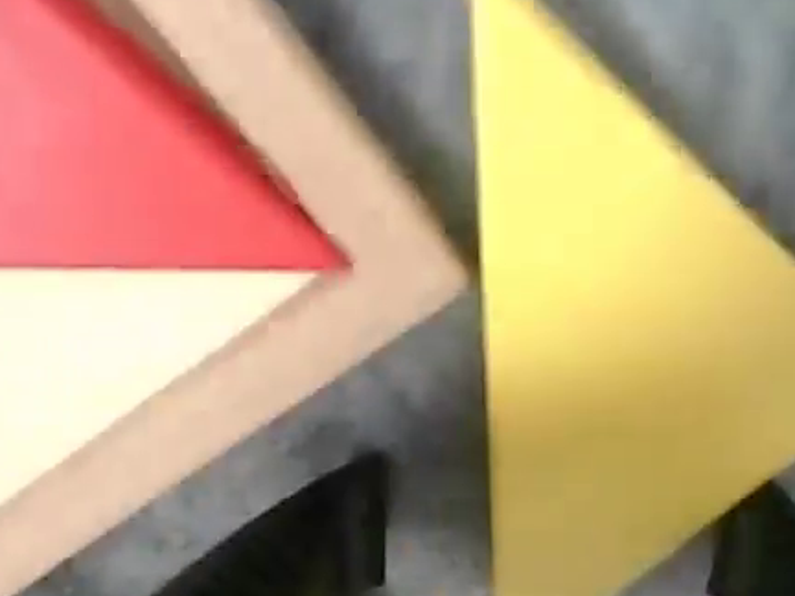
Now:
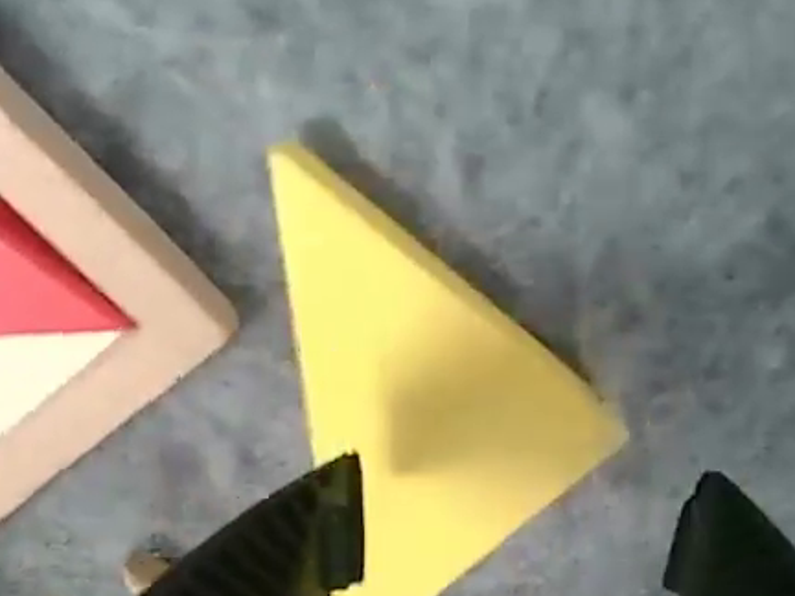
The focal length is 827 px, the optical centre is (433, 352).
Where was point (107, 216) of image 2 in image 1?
[336, 108]
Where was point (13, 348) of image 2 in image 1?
[163, 292]
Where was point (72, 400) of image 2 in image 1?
[244, 362]
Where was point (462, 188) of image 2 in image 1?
[790, 98]
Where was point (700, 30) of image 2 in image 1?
out of view
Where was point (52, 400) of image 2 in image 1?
[212, 362]
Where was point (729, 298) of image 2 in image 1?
out of view
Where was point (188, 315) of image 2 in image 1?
[419, 253]
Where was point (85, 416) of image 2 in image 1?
[258, 385]
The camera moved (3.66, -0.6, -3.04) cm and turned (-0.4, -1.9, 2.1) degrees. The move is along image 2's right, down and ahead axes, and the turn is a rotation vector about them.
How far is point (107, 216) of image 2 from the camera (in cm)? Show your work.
Match in image 1: (336, 108)
Lens distortion: small
Corrected for the turn = (336, 108) rotated by (0.4, 1.9, -2.1) degrees = (355, 106)
Shift in x = 355 - 107 = 248 px
Pixels from centre = 355 - 433 = -78 px
Depth = (focal length * move right - pixels from centre * move ahead) / shift = (827 * 3.66 - (-78) * (-3.04)) / 248 = (3026.82 - 237.12) / 248 = 2789.7 / 248 = 11.2 cm
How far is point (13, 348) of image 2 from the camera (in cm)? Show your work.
Match in image 1: (163, 292)
Lens distortion: small
Corrected for the turn = (163, 292) rotated by (0.4, 1.9, -2.1) degrees = (191, 296)
Shift in x = 191 - 13 = 178 px
Pixels from centre = 191 - 433 = -242 px
Depth = (focal length * move right - pixels from centre * move ahead) / shift = (827 * 3.66 - (-242) * (-3.04)) / 178 = (3026.82 - 735.68) / 178 = 2291.14 / 178 = 12.9 cm
